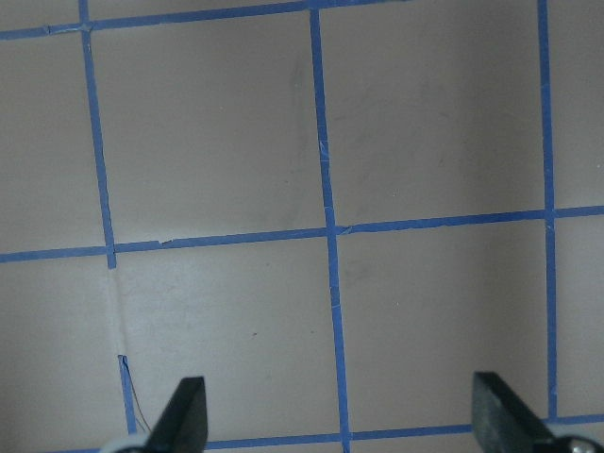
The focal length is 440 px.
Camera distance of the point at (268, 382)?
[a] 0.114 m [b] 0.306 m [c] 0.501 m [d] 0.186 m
c
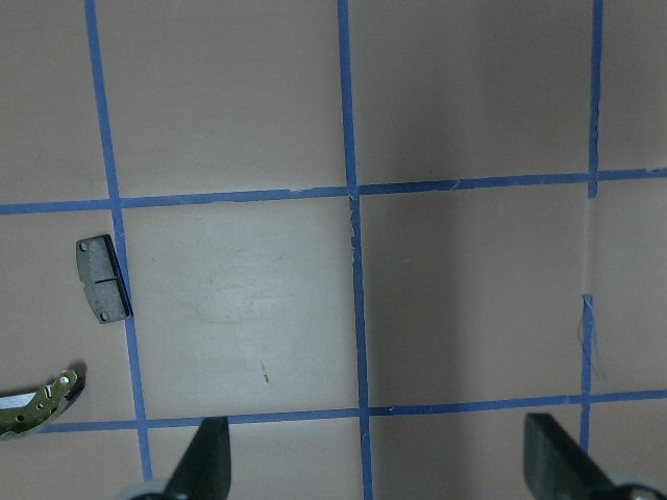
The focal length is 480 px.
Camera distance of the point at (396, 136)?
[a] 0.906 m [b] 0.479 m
b
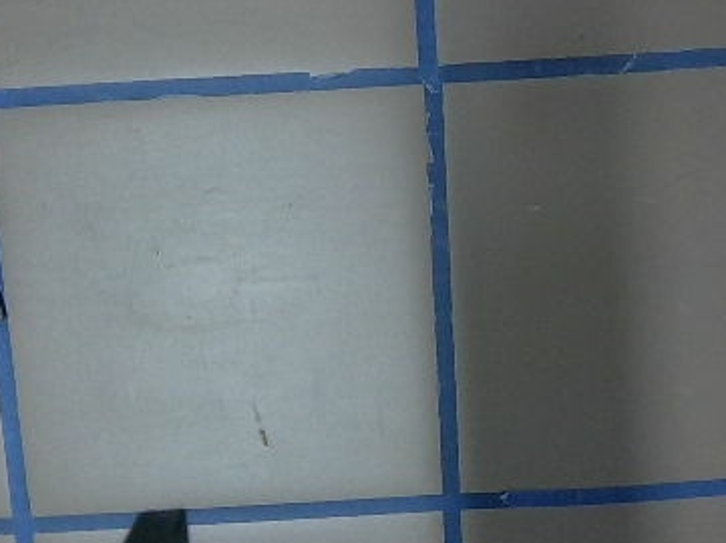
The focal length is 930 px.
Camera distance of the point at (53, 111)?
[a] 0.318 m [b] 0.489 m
b
